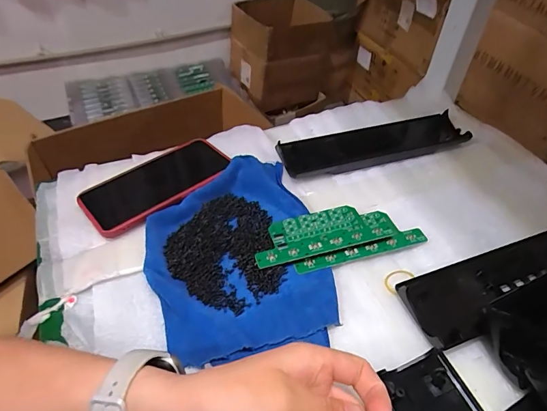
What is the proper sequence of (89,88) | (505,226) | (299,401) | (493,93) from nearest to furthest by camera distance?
(299,401), (505,226), (493,93), (89,88)

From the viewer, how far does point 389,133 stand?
52.3 cm

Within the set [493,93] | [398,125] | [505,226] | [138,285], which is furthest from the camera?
[493,93]

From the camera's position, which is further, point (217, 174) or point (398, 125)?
point (398, 125)

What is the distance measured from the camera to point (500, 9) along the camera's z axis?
3.584 feet

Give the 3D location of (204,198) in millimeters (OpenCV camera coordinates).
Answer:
(-76, -8, 428)

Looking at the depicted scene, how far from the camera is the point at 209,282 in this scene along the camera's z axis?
14.10 inches

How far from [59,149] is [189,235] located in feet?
2.611

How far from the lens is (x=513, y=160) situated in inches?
19.38

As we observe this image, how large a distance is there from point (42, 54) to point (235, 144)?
1.328m

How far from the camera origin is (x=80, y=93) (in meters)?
1.415

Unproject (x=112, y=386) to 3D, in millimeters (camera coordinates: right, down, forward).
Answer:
(-95, 108, 231)

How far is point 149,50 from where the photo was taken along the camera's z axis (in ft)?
5.189

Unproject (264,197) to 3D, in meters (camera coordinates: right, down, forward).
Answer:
(-0.010, -0.009, 0.430)

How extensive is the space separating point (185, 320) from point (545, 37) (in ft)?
3.921

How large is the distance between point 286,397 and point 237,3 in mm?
1611

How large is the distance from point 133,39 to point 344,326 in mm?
1532

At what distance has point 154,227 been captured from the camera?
1.300ft

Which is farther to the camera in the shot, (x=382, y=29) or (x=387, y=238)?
(x=382, y=29)

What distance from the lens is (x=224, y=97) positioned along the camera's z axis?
114.1 centimetres

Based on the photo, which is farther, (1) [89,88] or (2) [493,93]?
(1) [89,88]

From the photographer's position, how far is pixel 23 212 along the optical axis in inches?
39.31

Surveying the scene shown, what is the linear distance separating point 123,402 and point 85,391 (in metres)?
0.032
